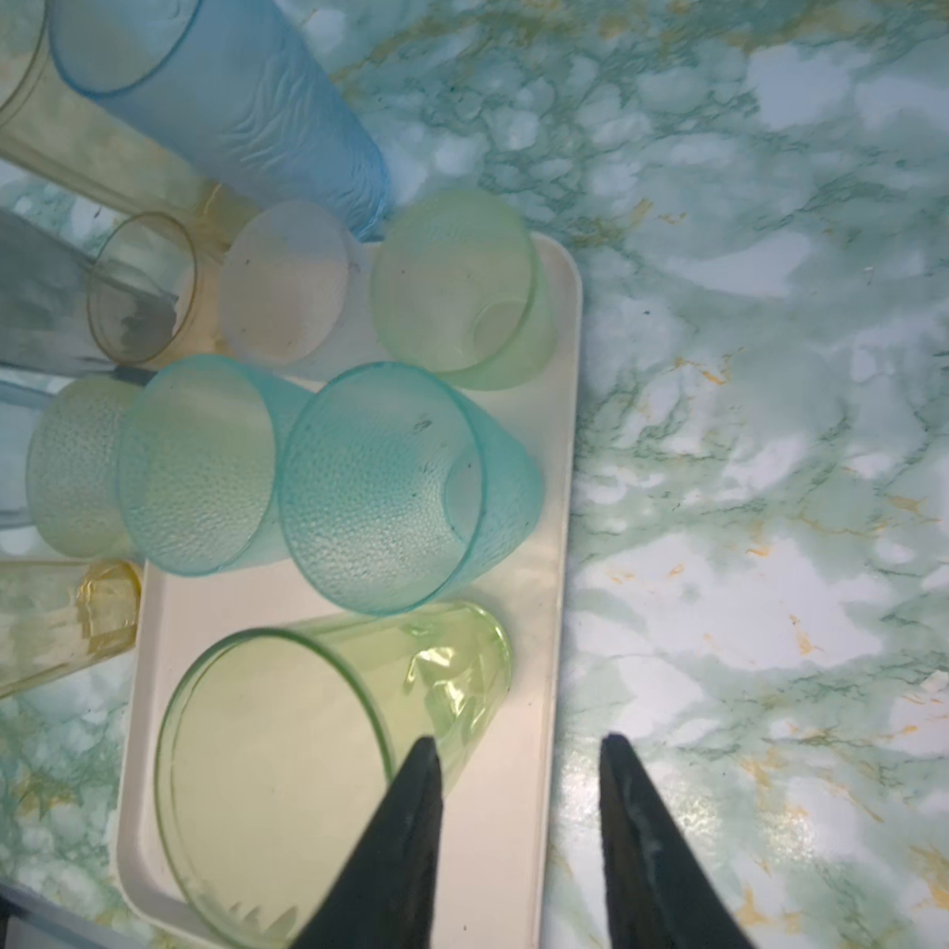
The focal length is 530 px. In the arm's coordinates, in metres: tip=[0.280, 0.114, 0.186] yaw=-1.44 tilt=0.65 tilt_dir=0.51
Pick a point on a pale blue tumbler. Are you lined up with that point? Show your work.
Pale blue tumbler: pixel (208, 73)
Where the gripper would land if lowered vertically: (608, 614)
Offset right in the image ≈ -0.131 m
Offset up in the image ≈ 0.200 m
Image right, in the arm's axes = (cos(yaw), sin(yaw)) = (cos(-1.44), sin(-1.44)) = (0.130, -0.991)
Image up, in the arm's axes = (-sin(yaw), cos(yaw)) = (0.991, 0.130)
Move = offset right × image right + offset up × image up = -0.131 × (0.130, -0.991) + 0.200 × (0.991, 0.130) = (0.181, 0.156) m
Target = tip + move = (0.280, 0.114) + (0.181, 0.156) = (0.461, 0.270) m
Distance to move = √(0.181² + 0.156²) = 0.239 m
Lined up (within 0.02 m)? 0.239 ≥ 0.02, so no
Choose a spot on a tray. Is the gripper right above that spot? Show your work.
Tray: pixel (493, 852)
Where the gripper would land if lowered vertically: (608, 614)
Offset right in the image ≈ -0.061 m
Offset up in the image ≈ -0.113 m
Image right, in the arm's axes = (cos(yaw), sin(yaw)) = (cos(-1.44), sin(-1.44)) = (0.130, -0.991)
Image up, in the arm's axes = (-sin(yaw), cos(yaw)) = (0.991, 0.130)
Move = offset right × image right + offset up × image up = -0.061 × (0.130, -0.991) + (-0.113) × (0.991, 0.130) = (-0.120, 0.046) m
Target = tip + move = (0.280, 0.114) + (-0.120, 0.046) = (0.160, 0.160) m
Distance to move = √((-0.120)² + 0.046²) = 0.129 m
Lined up (within 0.02 m)? 0.129 ≥ 0.02, so no
